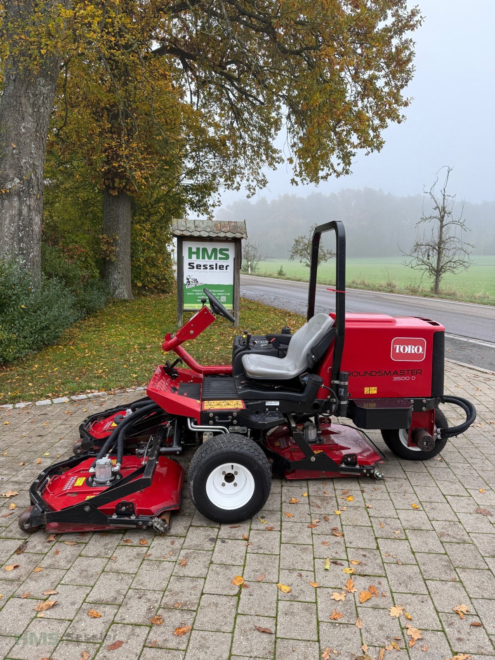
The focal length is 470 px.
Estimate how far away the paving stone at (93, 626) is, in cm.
243.8
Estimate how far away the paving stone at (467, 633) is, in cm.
237.3
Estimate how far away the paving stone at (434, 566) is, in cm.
289.8
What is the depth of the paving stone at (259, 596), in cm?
261.2
